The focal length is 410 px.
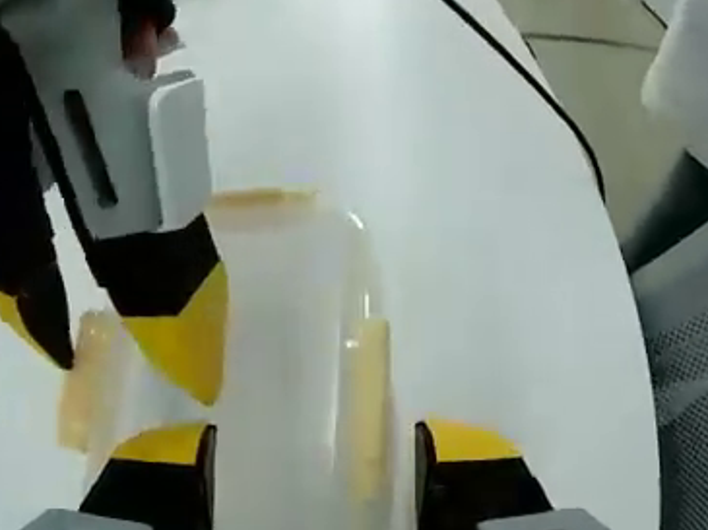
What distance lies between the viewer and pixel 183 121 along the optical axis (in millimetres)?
75

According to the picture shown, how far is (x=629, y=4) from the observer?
1.743 metres

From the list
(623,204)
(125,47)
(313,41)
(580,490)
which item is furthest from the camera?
(623,204)

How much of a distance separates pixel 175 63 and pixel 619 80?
5.981 feet

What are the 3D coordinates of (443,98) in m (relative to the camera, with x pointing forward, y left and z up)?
(0.298, -0.071, 0.129)

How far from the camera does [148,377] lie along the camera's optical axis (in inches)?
8.47

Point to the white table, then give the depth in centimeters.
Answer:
[460,132], 27.9 centimeters

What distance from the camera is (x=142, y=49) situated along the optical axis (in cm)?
6.8

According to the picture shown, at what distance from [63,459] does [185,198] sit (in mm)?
231

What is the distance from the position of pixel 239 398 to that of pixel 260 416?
0.015 meters

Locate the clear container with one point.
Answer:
[276, 404]

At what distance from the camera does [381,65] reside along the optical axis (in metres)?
0.325

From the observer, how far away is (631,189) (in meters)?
1.155

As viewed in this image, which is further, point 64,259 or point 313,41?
point 313,41

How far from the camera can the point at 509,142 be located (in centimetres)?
27.0

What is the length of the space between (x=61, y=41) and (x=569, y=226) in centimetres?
26.4

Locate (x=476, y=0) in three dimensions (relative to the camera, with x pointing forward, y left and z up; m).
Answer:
(0.374, -0.140, 0.288)

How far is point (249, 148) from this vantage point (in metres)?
0.292

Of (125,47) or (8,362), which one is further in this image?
(8,362)
